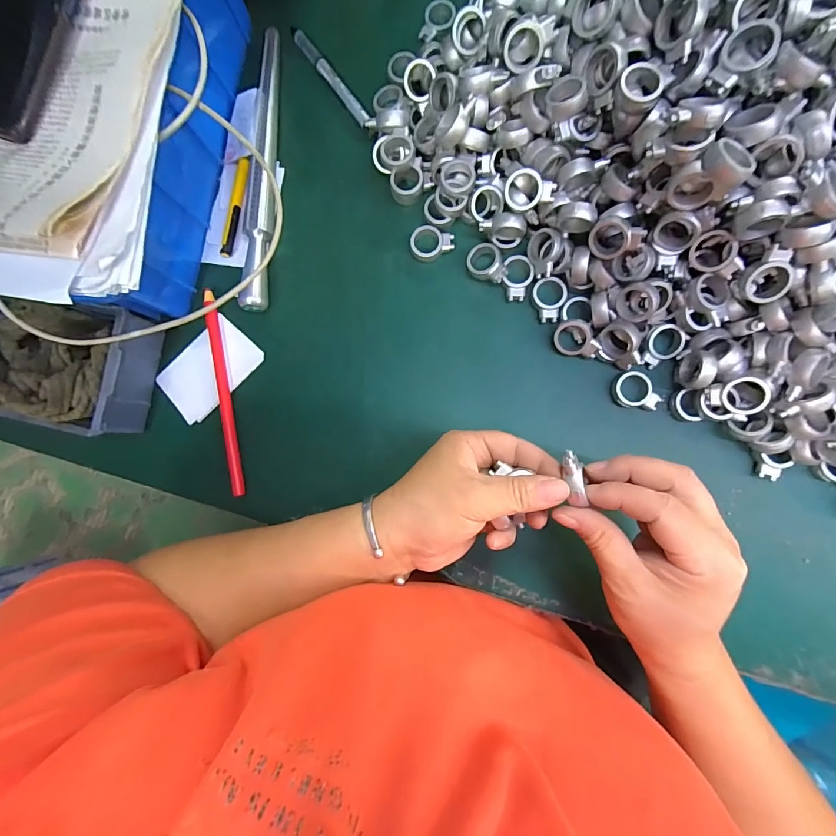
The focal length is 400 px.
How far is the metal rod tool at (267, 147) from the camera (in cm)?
32.8
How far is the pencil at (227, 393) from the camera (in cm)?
33.0
